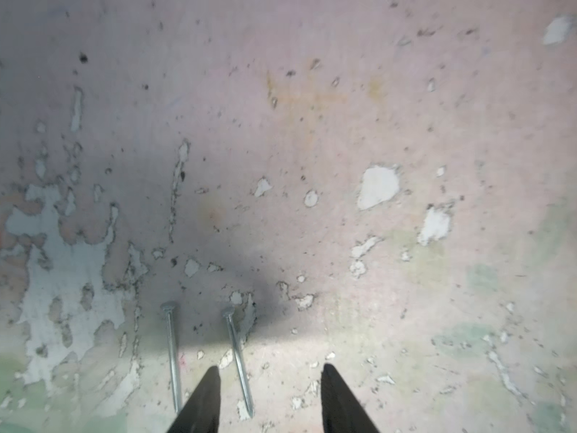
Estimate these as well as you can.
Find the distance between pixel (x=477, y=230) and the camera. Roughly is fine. It's roughly 13 centimeters from the lens.
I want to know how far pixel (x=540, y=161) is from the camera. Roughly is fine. 13 centimeters or so.
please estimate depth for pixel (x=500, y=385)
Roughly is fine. Around 14 centimeters.
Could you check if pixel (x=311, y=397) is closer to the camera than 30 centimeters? yep
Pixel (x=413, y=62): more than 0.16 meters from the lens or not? nope
